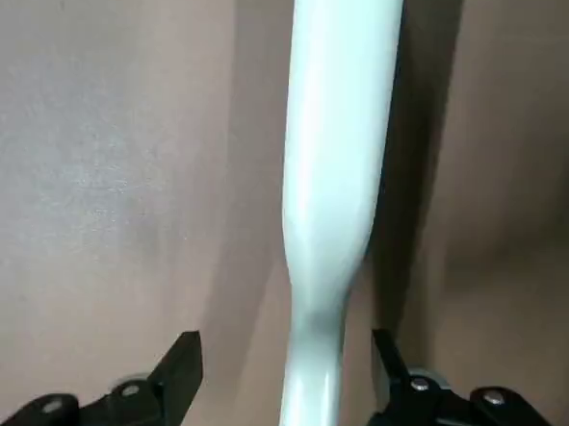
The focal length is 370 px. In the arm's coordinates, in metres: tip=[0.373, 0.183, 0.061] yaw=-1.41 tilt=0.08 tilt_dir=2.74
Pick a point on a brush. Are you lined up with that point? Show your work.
Brush: pixel (336, 171)
Going straight down, the gripper lands at: (288, 340)
Gap right in the image ~ 0.020 m
Gap up in the image ~ 0.071 m
Image right, in the arm's axes = (cos(yaw), sin(yaw)) = (cos(-1.41), sin(-1.41)) = (0.160, -0.987)
Image up, in the arm's axes = (-sin(yaw), cos(yaw)) = (0.987, 0.160)
Move = gap right * image right + gap up * image up = 0.020 * (0.160, -0.987) + 0.071 * (0.987, 0.160) = (0.073, -0.008) m
Goal = tip + move = (0.373, 0.183) + (0.073, -0.008) = (0.446, 0.175) m
Length of the move = sqrt(0.073**2 + (-0.008)**2) = 0.073 m
Lined up (within 0.02 m)? 0.073 >= 0.02, so no
